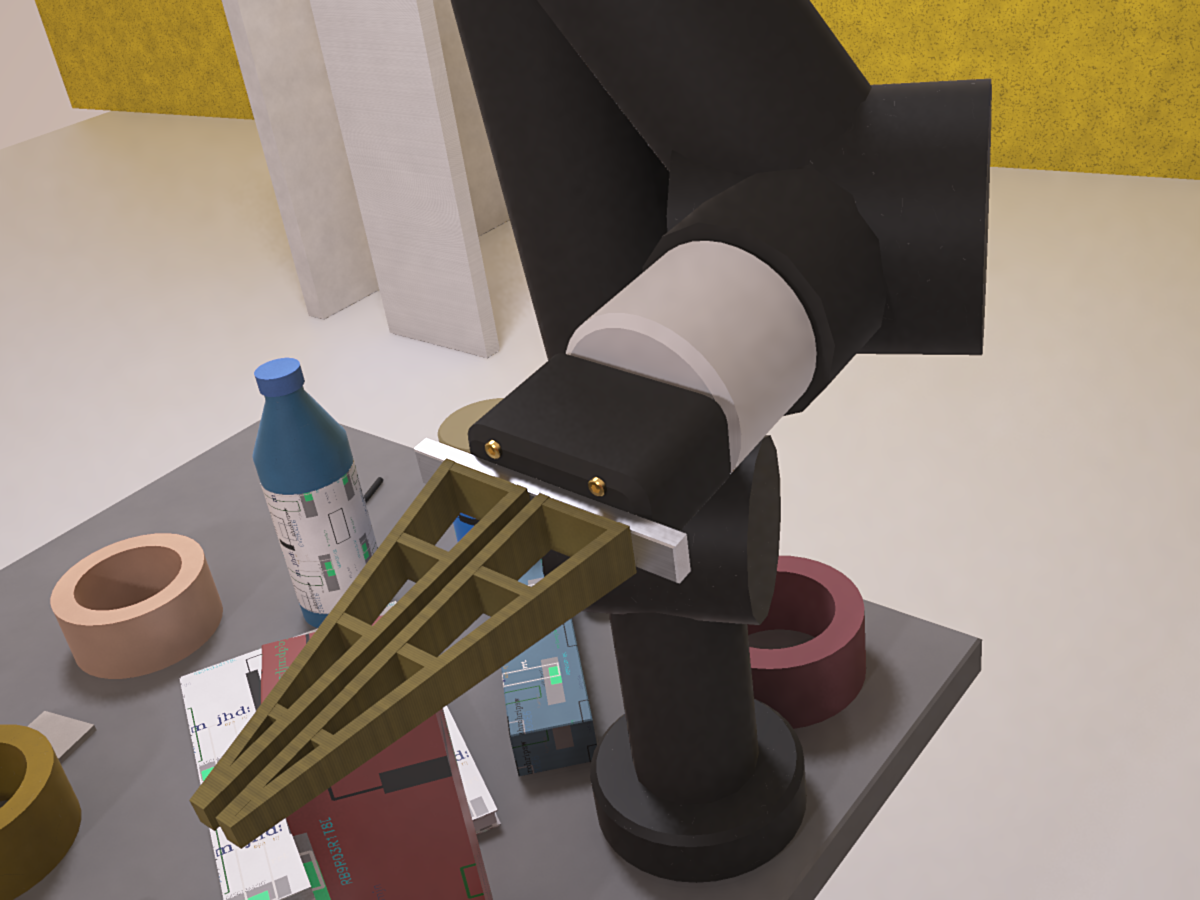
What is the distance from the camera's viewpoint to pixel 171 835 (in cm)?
73.4

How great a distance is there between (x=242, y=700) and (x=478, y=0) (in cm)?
54.7

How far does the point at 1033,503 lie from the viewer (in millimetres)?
1994

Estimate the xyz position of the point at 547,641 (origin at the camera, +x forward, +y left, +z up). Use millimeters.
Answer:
(789, 33, -121)

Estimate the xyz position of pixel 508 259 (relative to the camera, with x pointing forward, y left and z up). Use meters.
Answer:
(3.194, 0.235, 0.489)

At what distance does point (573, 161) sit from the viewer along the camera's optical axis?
435 millimetres

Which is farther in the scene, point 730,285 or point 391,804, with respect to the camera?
point 391,804

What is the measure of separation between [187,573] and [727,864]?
0.449 m

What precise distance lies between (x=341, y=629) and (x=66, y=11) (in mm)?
5518

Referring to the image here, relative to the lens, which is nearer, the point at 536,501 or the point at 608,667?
the point at 536,501

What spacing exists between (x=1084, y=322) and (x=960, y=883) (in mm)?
1439

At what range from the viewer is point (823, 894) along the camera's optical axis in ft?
4.624

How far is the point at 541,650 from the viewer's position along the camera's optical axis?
2.565 ft

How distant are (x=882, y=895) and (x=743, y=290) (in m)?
1.214

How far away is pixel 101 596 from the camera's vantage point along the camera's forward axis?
0.918 m

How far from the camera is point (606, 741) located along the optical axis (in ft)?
2.308

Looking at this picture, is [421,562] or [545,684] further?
[545,684]

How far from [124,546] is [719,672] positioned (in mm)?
517

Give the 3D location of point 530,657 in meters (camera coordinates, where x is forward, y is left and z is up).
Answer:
(0.777, 0.043, -0.130)

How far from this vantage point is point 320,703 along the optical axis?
27.7 cm

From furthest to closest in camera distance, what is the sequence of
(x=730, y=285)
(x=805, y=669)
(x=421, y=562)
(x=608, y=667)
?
1. (x=608, y=667)
2. (x=805, y=669)
3. (x=730, y=285)
4. (x=421, y=562)

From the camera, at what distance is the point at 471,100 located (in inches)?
126.78

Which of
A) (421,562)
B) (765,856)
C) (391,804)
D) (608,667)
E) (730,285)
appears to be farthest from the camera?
(608,667)
